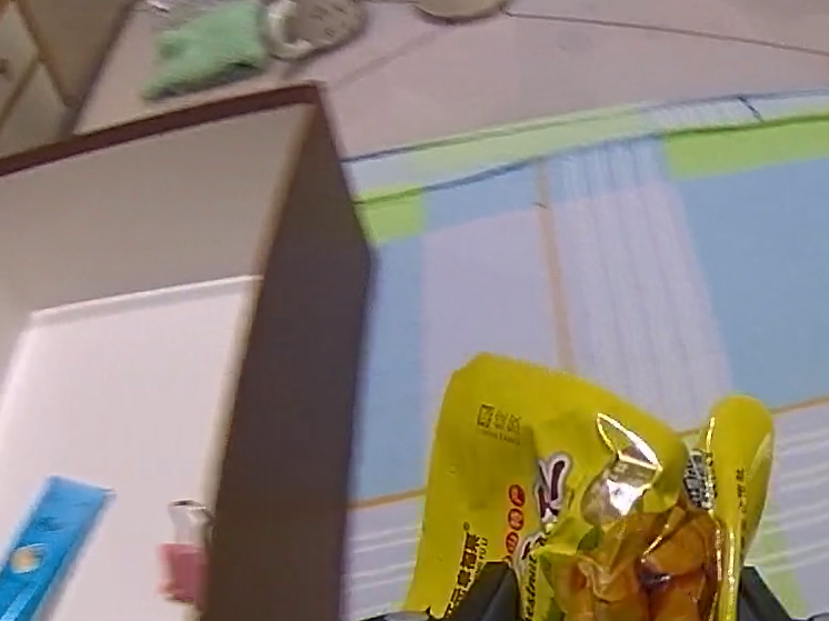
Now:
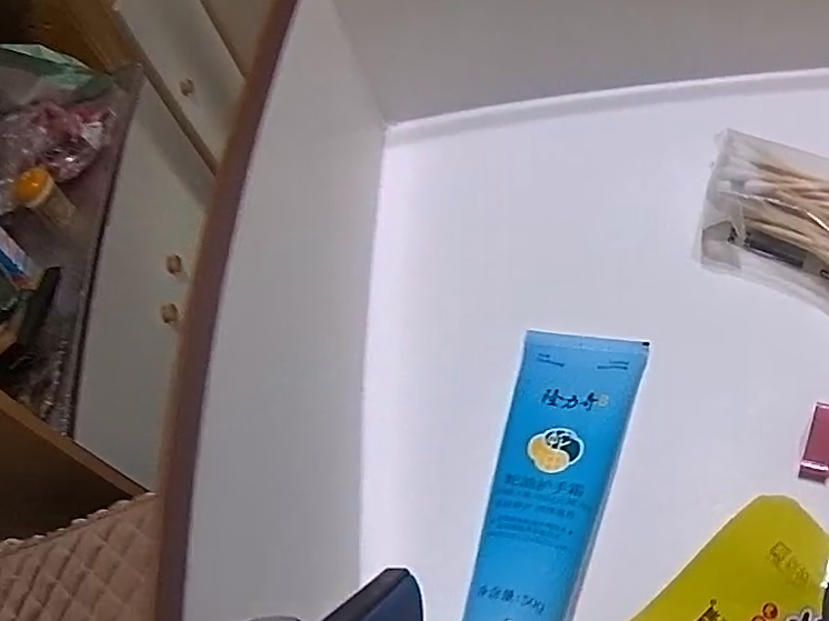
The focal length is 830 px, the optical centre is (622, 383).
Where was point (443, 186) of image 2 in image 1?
[45, 363]
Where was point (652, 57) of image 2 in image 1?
[182, 264]
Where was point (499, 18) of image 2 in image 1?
[71, 240]
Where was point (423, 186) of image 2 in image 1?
[35, 362]
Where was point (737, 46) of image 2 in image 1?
[238, 253]
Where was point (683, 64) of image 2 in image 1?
[206, 269]
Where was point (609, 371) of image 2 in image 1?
[81, 509]
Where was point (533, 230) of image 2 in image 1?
[80, 401]
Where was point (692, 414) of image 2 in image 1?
[121, 545]
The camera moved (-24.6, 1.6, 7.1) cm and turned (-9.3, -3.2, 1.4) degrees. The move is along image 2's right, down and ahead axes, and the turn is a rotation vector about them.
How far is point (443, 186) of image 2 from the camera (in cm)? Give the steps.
In image 1: (45, 363)
Lens distortion: too large to triangulate
Estimated depth ≈ 35.2 cm
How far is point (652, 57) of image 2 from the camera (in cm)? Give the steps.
In image 1: (182, 264)
Lens distortion: too large to triangulate
Estimated depth ≈ 35.5 cm
